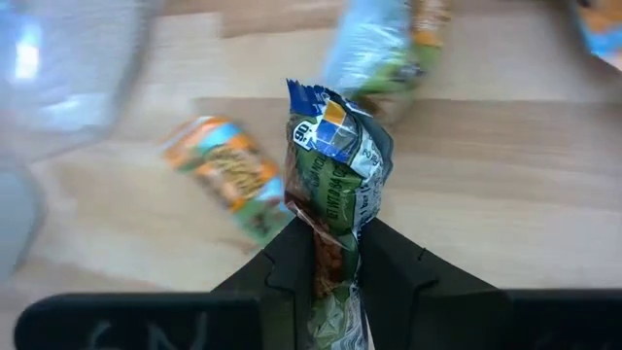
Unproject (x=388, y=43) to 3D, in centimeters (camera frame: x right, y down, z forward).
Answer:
(3.1, -5.2, 12.5)

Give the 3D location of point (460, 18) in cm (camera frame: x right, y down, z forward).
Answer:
(6.2, -6.4, 13.0)

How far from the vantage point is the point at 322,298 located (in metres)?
0.096

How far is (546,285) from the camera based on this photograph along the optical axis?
0.476 feet

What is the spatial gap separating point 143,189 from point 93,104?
0.202 feet

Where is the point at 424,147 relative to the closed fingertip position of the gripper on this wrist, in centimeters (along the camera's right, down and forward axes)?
(4.3, -3.1, 3.8)

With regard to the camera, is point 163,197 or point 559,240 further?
point 163,197

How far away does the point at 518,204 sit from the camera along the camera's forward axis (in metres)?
0.140

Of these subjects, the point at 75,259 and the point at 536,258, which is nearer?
the point at 536,258

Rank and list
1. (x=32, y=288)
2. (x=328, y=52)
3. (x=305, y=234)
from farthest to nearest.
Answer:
(x=32, y=288) > (x=328, y=52) > (x=305, y=234)

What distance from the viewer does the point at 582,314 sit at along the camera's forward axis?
0.036 metres

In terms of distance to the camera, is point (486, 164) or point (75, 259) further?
point (75, 259)

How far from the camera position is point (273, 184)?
0.547 ft

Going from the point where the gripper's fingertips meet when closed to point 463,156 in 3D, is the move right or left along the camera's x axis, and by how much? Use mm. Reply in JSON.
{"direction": "right", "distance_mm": 59}

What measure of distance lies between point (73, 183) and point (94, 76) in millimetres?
91

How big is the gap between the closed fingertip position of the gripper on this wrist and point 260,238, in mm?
73

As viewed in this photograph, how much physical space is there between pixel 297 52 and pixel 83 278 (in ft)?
0.846

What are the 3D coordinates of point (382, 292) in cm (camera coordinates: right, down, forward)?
(1.8, 2.9, 7.7)

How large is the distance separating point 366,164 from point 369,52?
0.061m

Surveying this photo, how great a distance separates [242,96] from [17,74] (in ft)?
0.562

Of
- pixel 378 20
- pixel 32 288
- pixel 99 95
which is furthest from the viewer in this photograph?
pixel 32 288

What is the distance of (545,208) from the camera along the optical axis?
137mm

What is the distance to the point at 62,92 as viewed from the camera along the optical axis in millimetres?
206

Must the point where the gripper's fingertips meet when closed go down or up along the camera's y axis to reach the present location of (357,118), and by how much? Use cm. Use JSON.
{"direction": "up", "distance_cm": 3.4}

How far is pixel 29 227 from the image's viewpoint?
0.255 meters

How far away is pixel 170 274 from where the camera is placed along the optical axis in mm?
226

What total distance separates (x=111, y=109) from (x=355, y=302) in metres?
0.193
